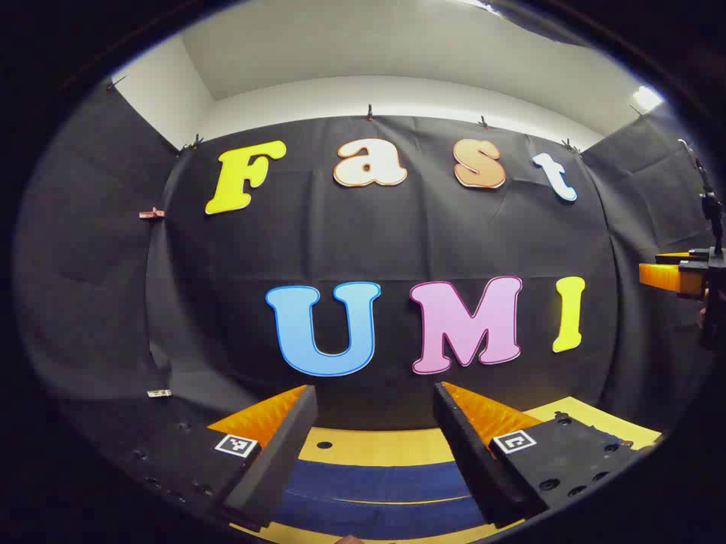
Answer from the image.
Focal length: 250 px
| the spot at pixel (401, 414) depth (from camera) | 63.2 cm |
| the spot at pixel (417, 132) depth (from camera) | 63.5 cm |
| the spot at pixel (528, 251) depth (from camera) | 59.7 cm |
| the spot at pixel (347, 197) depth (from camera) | 62.7 cm |
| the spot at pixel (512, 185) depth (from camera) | 61.5 cm |
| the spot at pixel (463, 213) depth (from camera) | 61.2 cm |
